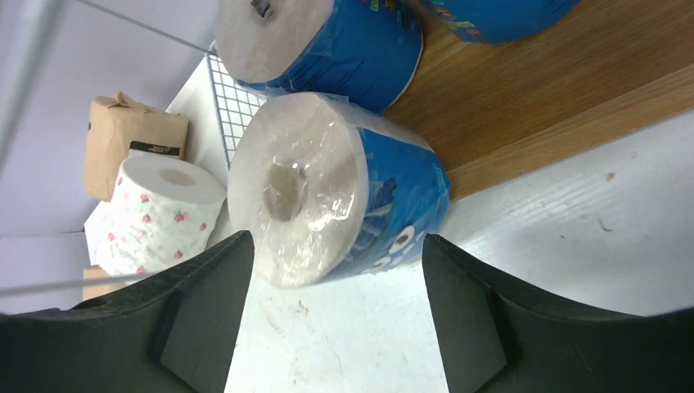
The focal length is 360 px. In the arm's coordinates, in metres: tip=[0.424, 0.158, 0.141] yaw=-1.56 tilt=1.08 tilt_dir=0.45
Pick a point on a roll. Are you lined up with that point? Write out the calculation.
Roll: at (340, 184)
Spot straight below the gripper: (395, 234)
Error right in the image ~ -0.012 m
Error up in the image ~ 0.024 m
Image right, in the arm's axes = (cos(yaw), sin(yaw)) = (cos(-1.56), sin(-1.56)) = (0.011, -1.000)
Image up, in the arm's axes = (-sin(yaw), cos(yaw)) = (1.000, 0.011)
Move = error right * image right + error up * image up = -0.012 * (0.011, -1.000) + 0.024 * (1.000, 0.011) = (0.024, 0.012) m
New position = tip + move = (0.424, 0.158) + (0.024, 0.012) = (0.448, 0.170) m
Length of the move = sqrt(0.024**2 + 0.012**2) = 0.027 m
Lined up (within 0.02 m)? 0.027 >= 0.02, so no
